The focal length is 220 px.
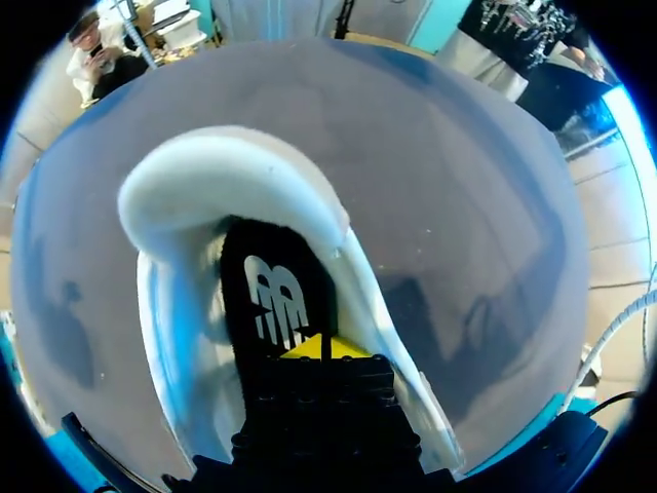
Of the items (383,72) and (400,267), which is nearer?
(400,267)

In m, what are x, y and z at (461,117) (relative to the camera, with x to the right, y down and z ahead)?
(0.168, -0.167, 0.194)

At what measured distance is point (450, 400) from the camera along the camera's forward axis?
0.481ft

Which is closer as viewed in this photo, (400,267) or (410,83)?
(400,267)

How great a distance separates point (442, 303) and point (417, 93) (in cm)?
22.8

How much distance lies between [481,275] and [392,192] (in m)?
0.117

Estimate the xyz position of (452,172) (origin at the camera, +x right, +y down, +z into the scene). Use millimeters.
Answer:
(122, -77, 176)

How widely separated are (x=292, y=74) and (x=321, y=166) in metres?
0.123

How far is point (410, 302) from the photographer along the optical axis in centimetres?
15.3

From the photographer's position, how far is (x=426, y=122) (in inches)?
7.13

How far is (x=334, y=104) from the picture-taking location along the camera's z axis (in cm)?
16.7

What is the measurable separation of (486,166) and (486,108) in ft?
0.465

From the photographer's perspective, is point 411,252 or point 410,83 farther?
point 410,83

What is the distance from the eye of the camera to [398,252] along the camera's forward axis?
0.157 meters

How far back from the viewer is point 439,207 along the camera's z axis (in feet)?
0.550

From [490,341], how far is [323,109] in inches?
10.86

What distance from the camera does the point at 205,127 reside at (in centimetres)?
13.9

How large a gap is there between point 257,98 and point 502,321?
0.332 meters

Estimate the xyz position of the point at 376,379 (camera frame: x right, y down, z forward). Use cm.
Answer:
(1.9, 4.8, 7.1)

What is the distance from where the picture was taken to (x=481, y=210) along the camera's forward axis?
176 mm

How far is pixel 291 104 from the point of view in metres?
0.161
